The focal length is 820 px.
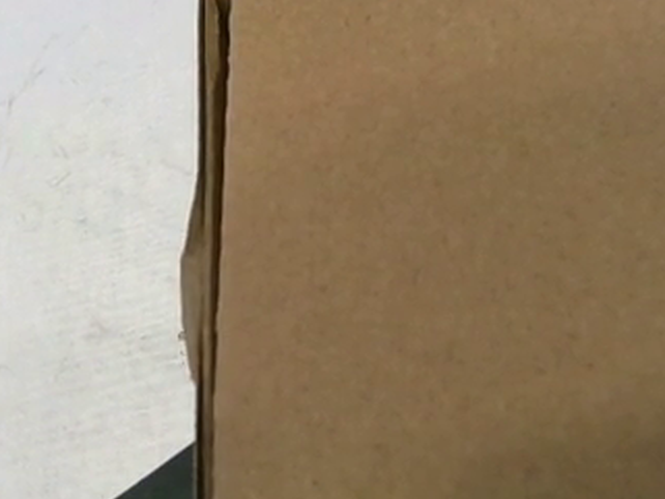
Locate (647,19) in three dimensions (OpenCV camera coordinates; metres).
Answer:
(0.030, -0.022, 0.079)

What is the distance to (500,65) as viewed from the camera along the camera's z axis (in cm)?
7.8

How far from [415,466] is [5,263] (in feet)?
0.94

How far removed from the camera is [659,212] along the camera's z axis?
7.0 centimetres

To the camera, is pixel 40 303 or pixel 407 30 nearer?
pixel 407 30

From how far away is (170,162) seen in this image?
32.2cm

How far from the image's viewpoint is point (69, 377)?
288 millimetres

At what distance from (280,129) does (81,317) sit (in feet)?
0.79

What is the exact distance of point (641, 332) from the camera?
6.5 cm

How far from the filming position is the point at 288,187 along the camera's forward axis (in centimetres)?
7.4

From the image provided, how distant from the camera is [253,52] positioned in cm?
8.2

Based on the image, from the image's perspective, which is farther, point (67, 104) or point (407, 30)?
point (67, 104)

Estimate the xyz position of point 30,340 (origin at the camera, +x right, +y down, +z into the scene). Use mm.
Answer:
(-111, 34, 298)

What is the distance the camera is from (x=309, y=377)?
0.07 meters

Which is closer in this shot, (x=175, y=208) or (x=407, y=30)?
(x=407, y=30)

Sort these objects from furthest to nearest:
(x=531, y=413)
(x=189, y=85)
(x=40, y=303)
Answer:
(x=189, y=85) → (x=40, y=303) → (x=531, y=413)

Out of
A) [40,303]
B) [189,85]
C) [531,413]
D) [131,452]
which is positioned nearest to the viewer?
[531,413]

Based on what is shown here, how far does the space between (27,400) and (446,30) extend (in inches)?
9.86

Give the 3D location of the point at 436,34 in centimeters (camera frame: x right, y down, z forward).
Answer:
(1.0, -2.1, 8.1)

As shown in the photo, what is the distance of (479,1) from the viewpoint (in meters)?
0.08

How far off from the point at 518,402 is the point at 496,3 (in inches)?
1.60
